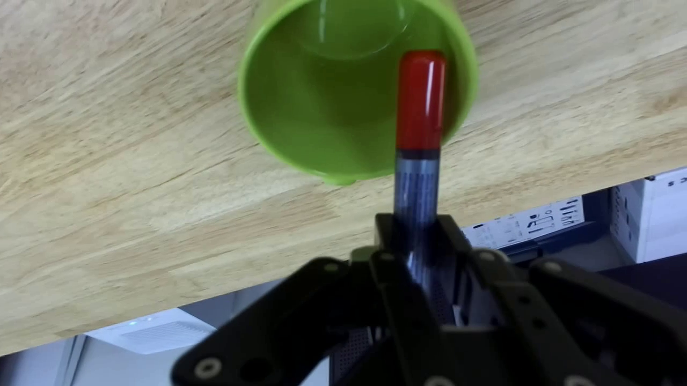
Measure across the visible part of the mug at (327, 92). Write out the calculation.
Real size ≈ 8.5 cm
Opposite edges: (238, 92), (476, 92)
Size in the image = 476 - 238 = 238 px
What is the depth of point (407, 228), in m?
0.157
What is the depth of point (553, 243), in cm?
80.0
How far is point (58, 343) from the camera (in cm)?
138.0
